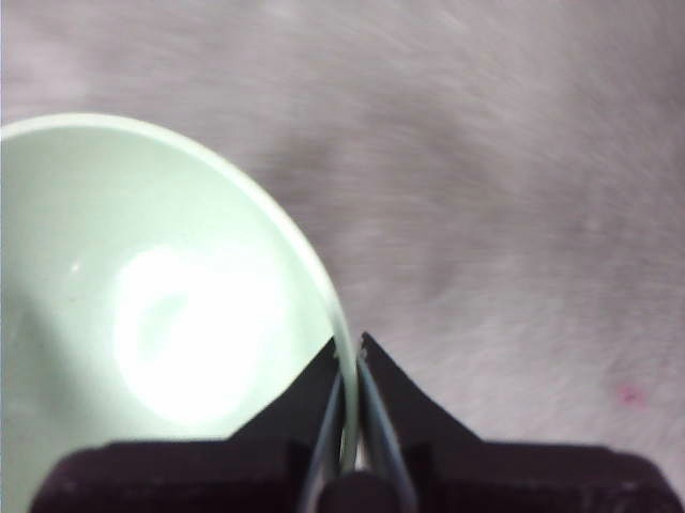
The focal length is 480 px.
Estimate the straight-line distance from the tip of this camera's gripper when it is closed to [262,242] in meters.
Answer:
0.043

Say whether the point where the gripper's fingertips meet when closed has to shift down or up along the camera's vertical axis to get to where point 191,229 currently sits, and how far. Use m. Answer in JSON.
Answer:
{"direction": "up", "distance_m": 0.034}

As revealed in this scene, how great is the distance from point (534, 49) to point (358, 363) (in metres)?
0.177

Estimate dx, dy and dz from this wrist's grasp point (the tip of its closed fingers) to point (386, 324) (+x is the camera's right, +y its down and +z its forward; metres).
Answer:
(0.017, 0.006, 0.087)

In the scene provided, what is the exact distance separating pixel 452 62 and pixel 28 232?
187 millimetres

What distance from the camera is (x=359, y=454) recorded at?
115 millimetres

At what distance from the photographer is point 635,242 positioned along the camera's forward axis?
0.639 feet

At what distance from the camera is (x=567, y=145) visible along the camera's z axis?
0.681 ft

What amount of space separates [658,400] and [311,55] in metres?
0.222

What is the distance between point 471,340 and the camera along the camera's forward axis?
0.209m

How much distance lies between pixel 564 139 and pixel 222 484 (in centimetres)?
20.2

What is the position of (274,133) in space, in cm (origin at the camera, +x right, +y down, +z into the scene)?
(-4.0, -6.4, 25.3)

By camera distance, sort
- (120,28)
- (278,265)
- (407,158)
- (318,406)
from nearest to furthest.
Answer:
(318,406) < (278,265) < (407,158) < (120,28)

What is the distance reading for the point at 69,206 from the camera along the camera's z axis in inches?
5.69

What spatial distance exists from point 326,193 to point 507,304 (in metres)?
0.099

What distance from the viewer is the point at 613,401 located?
0.190 m

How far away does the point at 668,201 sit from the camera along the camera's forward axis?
0.193 metres

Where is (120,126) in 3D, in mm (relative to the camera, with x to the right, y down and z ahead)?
(-59, -33, 124)

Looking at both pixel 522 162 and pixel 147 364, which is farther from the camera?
pixel 522 162

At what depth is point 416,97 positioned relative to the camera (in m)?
0.232

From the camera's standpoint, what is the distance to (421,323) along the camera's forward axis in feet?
0.708

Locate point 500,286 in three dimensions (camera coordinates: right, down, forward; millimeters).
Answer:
(64, 14, 208)

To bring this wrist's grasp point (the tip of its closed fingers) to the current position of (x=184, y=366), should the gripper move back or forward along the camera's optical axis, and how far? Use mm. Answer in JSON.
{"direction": "forward", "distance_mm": 32}

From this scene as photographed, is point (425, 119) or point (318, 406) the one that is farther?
point (425, 119)

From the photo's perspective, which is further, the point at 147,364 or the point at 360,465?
the point at 147,364

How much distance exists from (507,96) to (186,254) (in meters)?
0.155

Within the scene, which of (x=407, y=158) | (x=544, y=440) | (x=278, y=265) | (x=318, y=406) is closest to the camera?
(x=318, y=406)
